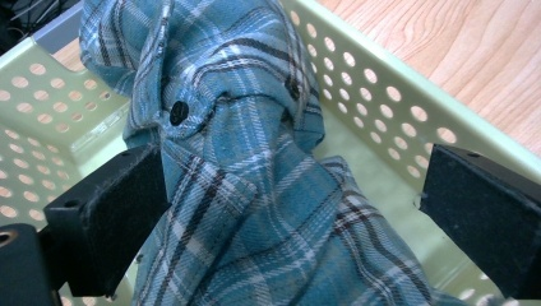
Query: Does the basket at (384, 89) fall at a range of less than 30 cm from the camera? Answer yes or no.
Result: yes
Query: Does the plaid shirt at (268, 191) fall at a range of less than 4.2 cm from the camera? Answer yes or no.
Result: no
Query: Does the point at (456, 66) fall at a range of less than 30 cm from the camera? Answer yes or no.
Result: yes
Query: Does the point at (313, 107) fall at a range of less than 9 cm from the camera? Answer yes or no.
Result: no
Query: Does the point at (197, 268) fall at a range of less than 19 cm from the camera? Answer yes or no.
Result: yes
